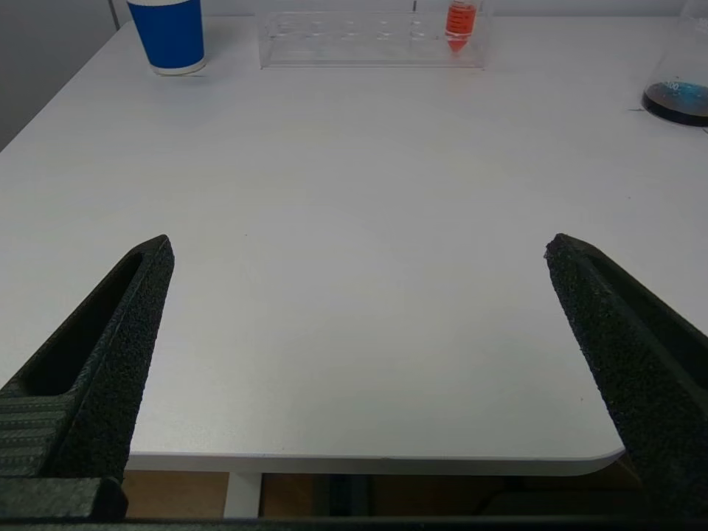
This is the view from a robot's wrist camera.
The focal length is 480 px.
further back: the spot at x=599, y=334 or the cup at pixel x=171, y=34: the cup at pixel x=171, y=34
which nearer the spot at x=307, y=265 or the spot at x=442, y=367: the spot at x=442, y=367
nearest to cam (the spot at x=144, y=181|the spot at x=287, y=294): the spot at x=287, y=294
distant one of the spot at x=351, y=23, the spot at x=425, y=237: the spot at x=351, y=23
